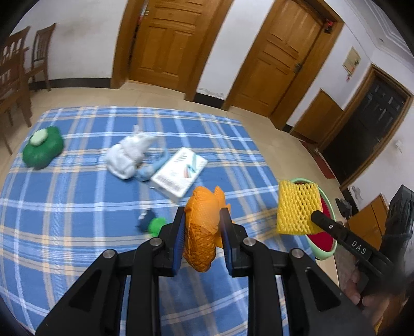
1. the depth at the small green scrap seen at (151,224) (mm)?
170 millimetres
2. The point at (211,112) or the point at (242,156): which one is farther away from the camera?
the point at (211,112)
3. I'd like the distance from the camera to the point at (287,179). In mm, please.
1355 millimetres
4. Between the point at (238,233) and the point at (216,122), which is at greater depth?
the point at (216,122)
5. the point at (283,134) further from lens than the point at (162,261)
yes
